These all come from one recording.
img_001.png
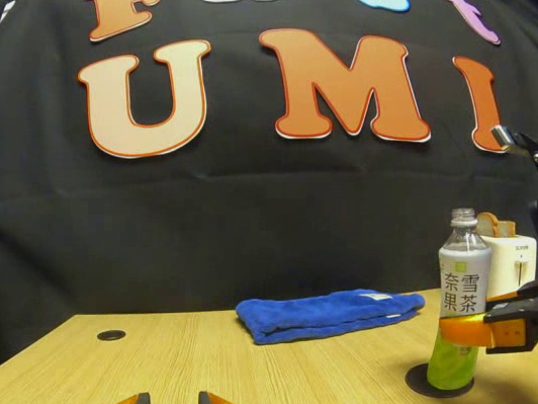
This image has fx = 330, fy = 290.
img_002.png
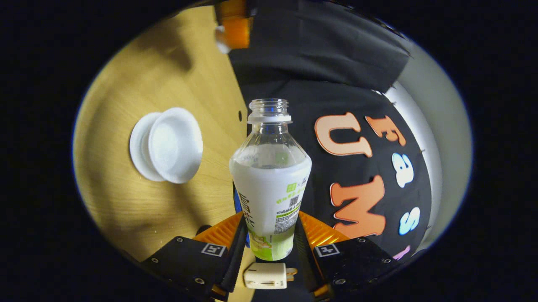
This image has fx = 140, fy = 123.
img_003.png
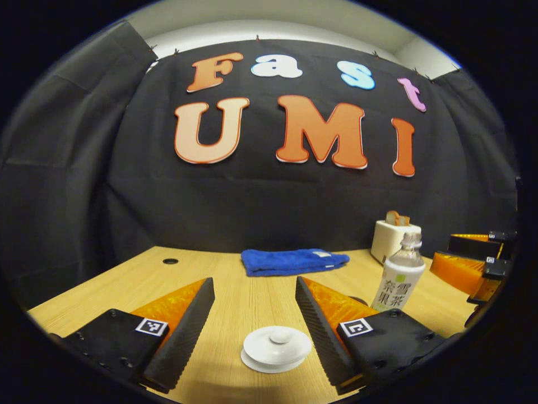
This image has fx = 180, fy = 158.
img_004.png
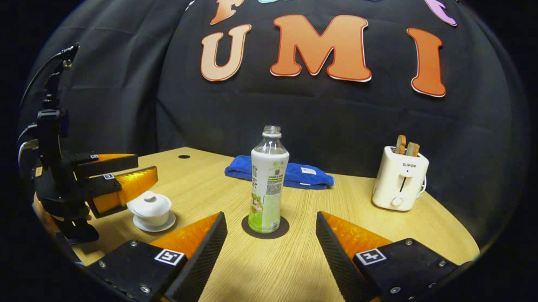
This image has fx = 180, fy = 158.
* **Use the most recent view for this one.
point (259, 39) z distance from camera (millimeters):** 449
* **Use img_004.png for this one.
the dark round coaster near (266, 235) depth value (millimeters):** 214
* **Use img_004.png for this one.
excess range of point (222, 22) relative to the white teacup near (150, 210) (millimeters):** 343
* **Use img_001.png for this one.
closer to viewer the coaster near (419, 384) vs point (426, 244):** coaster near (419, 384)
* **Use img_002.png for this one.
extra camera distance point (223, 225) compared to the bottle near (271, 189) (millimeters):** 29
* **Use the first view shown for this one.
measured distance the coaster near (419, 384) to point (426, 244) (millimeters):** 473
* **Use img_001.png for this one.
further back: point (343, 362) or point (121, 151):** point (121, 151)
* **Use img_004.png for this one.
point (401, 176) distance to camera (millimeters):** 238
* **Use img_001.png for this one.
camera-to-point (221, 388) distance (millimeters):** 351
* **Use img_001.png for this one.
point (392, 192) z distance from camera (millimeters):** 732
